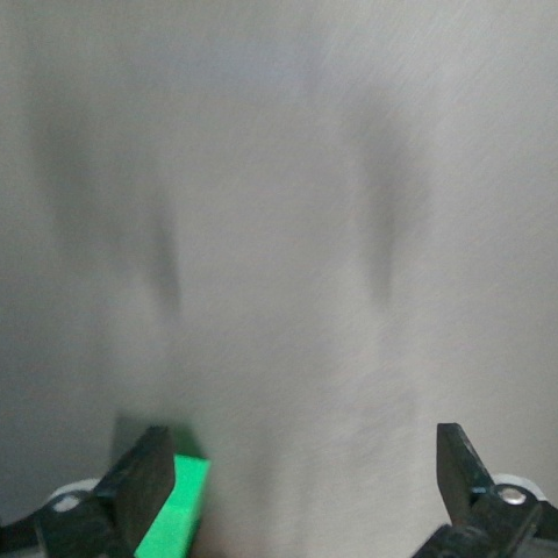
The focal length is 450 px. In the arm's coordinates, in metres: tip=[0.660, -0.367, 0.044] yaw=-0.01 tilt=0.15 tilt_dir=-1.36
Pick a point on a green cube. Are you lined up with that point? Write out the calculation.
Green cube: pixel (181, 506)
Going straight down, the gripper lands at: (309, 390)
Error right in the picture ≈ -0.054 m
Error up in the picture ≈ -0.035 m
Picture right, in the arm's axes = (cos(yaw), sin(yaw)) = (cos(-0.01), sin(-0.01)) = (1.000, -0.010)
Picture up, in the arm's axes = (-sin(yaw), cos(yaw)) = (0.010, 1.000)
Move = error right · picture right + error up · picture up = -0.054 · (1.000, -0.010) + (-0.035) · (0.010, 1.000) = (-0.054, -0.034) m
New position = tip + move = (0.660, -0.367) + (-0.054, -0.034) = (0.606, -0.401) m
Length of the move = √((-0.054)² + (-0.034)²) = 0.064 m
Lined up (within 0.02 m)? 0.064 ≥ 0.02, so no
